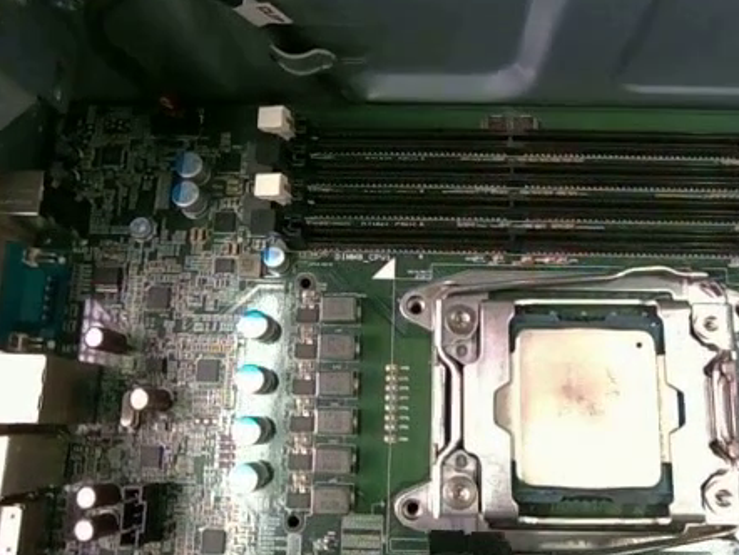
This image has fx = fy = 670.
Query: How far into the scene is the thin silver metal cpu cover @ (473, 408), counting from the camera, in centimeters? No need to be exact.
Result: 18 cm.
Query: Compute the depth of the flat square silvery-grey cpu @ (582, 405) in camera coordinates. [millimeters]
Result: 173 mm.
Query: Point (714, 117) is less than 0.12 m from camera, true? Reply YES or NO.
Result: NO.
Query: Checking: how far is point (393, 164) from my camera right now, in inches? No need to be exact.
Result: 8 in.
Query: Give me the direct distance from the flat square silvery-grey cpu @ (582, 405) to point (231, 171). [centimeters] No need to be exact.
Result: 12 cm.
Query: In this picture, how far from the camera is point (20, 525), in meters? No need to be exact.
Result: 0.17 m.
